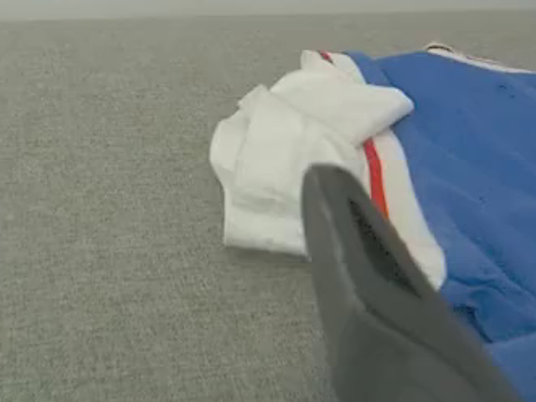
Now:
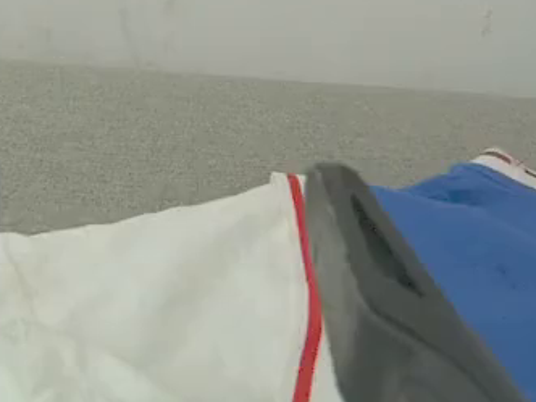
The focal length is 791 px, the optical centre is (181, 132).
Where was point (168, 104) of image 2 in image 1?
out of view
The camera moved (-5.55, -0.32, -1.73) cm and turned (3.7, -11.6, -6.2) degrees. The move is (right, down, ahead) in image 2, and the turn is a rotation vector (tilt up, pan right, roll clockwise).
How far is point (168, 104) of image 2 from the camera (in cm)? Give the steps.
Match in image 1: out of view, so can't triangulate
Estimated depth ~ 40.5 cm
